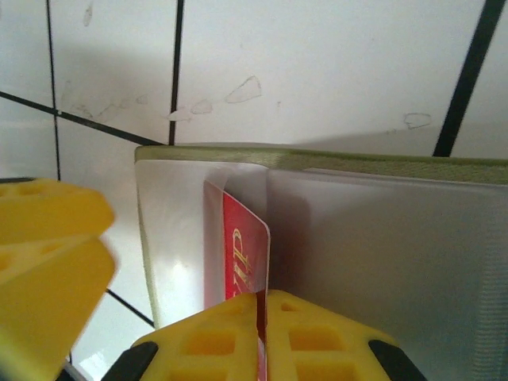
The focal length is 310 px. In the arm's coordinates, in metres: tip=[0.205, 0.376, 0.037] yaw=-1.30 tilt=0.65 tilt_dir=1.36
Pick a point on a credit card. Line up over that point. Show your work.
Credit card: pixel (242, 239)
Spot straight below the gripper: (292, 283)
Error right in the image ≈ -0.013 m
Error up in the image ≈ 0.017 m
Image right, in the arm's axes = (cos(yaw), sin(yaw)) = (cos(-1.30), sin(-1.30)) = (0.267, -0.964)
Image up, in the arm's axes = (-sin(yaw), cos(yaw)) = (0.964, 0.267)
Move = error right × image right + error up × image up = -0.013 × (0.267, -0.964) + 0.017 × (0.964, 0.267) = (0.013, 0.017) m
Goal = tip + move = (0.205, 0.376) + (0.013, 0.017) = (0.218, 0.393) m
Distance to move = √(0.013² + 0.017²) = 0.021 m
Lined up already (within 0.02 m)? 0.021 ≥ 0.02, so no
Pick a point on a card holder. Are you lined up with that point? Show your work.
Card holder: pixel (381, 230)
Spot straight below the gripper: (292, 283)
Error right in the image ≈ 0.028 m
Error up in the image ≈ 0.023 m
Image right, in the arm's axes = (cos(yaw), sin(yaw)) = (cos(-1.30), sin(-1.30)) = (0.267, -0.964)
Image up, in the arm's axes = (-sin(yaw), cos(yaw)) = (0.964, 0.267)
Move = error right × image right + error up × image up = 0.028 × (0.267, -0.964) + 0.023 × (0.964, 0.267) = (0.030, -0.021) m
Goal = tip + move = (0.205, 0.376) + (0.030, -0.021) = (0.235, 0.355) m
Distance to move = √(0.030² + (-0.021)²) = 0.037 m
Lined up (within 0.02 m)? 0.037 ≥ 0.02, so no
